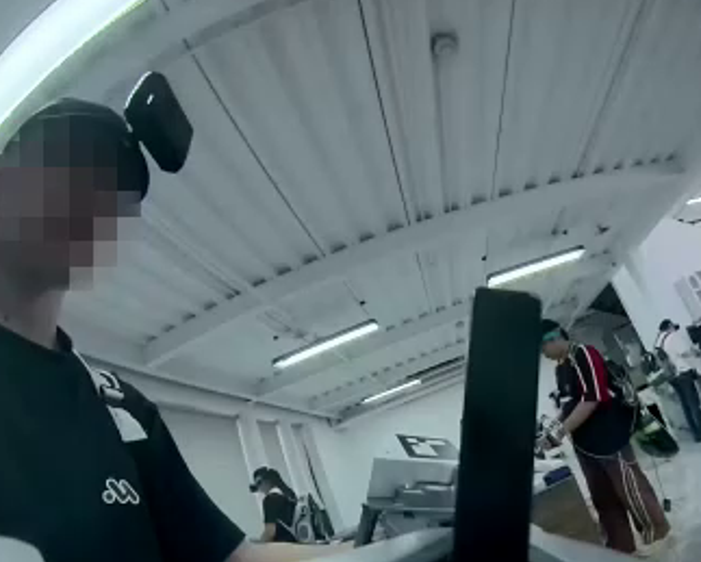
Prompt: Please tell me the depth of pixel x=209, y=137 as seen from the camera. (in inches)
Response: About 71.2 in.

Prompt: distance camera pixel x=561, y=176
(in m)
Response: 2.468 m, roughly.

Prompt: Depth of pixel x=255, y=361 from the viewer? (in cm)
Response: 393.9 cm, roughly.

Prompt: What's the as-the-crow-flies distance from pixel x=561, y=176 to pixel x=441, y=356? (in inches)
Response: Roughly 113.5 in.

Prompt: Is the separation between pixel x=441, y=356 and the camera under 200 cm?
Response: no

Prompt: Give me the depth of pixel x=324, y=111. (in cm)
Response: That's 184.0 cm.

